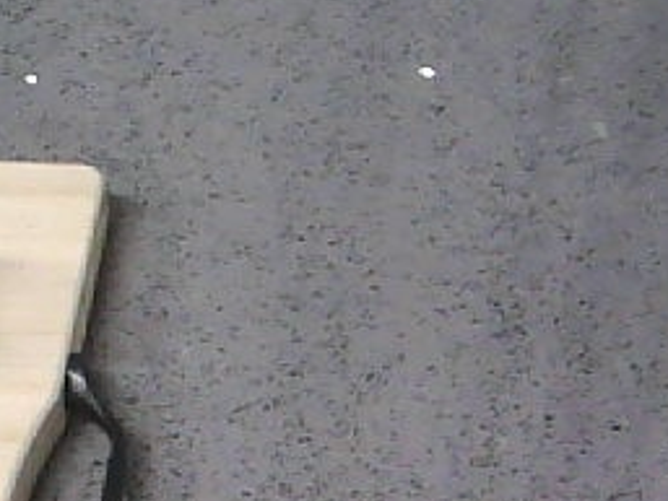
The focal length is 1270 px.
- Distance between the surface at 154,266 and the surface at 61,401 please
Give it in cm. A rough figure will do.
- 7 cm
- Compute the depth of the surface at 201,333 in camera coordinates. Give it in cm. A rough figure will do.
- 41 cm
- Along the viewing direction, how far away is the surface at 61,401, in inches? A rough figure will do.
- 15 in
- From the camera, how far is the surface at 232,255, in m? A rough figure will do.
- 0.43 m
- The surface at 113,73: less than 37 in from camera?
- yes
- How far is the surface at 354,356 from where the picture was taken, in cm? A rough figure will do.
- 40 cm
